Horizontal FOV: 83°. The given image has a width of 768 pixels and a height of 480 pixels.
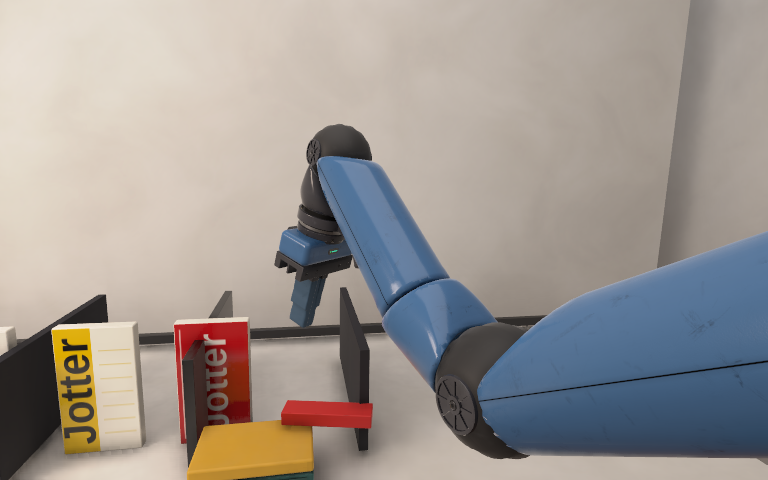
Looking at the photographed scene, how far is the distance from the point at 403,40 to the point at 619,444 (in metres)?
1.291

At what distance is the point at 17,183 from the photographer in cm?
117.3

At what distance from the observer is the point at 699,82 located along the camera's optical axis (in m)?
1.675

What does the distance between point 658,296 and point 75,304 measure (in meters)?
1.472

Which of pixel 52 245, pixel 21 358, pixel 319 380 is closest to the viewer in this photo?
pixel 21 358

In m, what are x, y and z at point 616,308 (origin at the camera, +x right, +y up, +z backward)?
(0.117, -0.034, -0.217)

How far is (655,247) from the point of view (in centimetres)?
158.3

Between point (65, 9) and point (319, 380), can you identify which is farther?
point (65, 9)

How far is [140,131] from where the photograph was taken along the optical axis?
120.8 cm

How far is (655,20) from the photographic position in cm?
144.0

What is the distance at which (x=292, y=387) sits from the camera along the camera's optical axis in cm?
95.5

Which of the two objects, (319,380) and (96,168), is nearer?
(319,380)

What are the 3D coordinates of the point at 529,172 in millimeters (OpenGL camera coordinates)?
(486, 226, -1444)

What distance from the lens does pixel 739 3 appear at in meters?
1.519

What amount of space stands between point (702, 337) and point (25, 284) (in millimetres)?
1546

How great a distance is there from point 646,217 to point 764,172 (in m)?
0.373

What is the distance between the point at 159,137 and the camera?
4.001ft

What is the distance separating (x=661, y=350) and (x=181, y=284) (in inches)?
52.25

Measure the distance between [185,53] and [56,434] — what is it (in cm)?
96.4

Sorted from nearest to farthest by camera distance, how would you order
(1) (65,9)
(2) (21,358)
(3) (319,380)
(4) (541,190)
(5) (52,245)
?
(2) (21,358) → (3) (319,380) → (1) (65,9) → (5) (52,245) → (4) (541,190)

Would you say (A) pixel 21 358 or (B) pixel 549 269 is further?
(B) pixel 549 269

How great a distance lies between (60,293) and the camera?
48.72 inches

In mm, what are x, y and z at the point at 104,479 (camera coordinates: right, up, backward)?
(-430, -368, -664)
